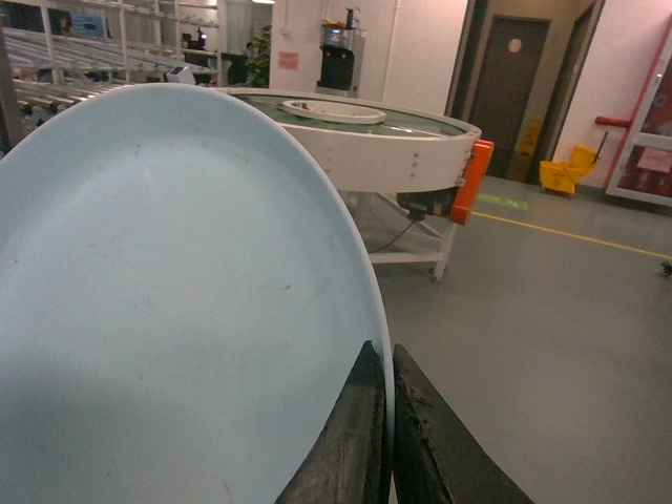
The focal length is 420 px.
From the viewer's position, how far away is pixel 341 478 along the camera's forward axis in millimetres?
61

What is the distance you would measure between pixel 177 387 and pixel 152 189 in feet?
0.220

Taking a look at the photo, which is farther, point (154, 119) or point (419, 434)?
point (154, 119)

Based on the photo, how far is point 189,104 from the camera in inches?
5.20

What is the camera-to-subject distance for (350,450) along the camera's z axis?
0.068 m

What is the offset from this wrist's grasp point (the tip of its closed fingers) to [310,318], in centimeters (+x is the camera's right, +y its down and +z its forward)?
(-1.7, -0.7, 1.5)

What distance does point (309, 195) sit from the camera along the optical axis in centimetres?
11.7

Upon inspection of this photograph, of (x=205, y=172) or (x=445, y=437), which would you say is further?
(x=205, y=172)

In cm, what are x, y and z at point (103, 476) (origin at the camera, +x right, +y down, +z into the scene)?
(-7.2, 6.5, 12.8)

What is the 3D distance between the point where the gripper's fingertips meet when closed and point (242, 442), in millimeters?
47

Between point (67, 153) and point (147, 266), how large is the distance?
0.049 m

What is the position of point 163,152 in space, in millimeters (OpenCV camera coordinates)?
(-60, -37, 143)

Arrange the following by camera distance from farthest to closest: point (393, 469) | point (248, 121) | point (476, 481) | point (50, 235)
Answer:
point (50, 235)
point (248, 121)
point (393, 469)
point (476, 481)

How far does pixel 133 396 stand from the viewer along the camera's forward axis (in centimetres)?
13.3

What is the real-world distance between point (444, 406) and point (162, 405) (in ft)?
0.303

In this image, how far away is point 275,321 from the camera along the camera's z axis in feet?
0.395

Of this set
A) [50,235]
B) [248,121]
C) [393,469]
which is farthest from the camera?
[50,235]

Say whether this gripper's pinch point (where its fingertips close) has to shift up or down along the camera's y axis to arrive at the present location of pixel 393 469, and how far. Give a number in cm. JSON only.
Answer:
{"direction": "down", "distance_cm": 2.3}

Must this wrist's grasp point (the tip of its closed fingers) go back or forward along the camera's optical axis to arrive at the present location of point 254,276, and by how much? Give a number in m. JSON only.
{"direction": "forward", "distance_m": 0.025}

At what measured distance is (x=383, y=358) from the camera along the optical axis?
86 mm

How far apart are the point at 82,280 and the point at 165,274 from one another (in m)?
0.033

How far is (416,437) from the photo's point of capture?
0.228 ft

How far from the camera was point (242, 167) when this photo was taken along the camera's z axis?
5.15 inches

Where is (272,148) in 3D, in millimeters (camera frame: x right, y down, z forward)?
(-20, -33, 122)

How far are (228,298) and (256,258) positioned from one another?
15 millimetres

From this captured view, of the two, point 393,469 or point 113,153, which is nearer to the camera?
point 393,469
